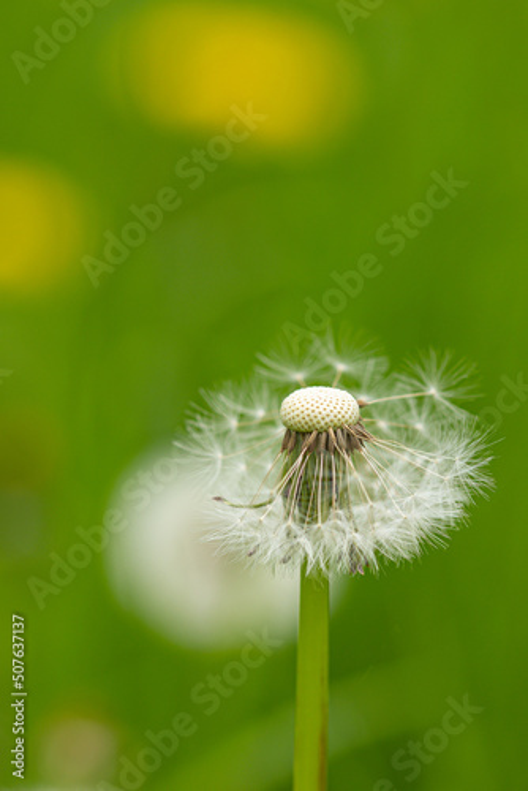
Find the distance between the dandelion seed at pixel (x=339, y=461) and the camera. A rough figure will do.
Approx. 17 cm

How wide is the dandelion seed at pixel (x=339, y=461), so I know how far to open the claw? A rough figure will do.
Approx. 4 cm

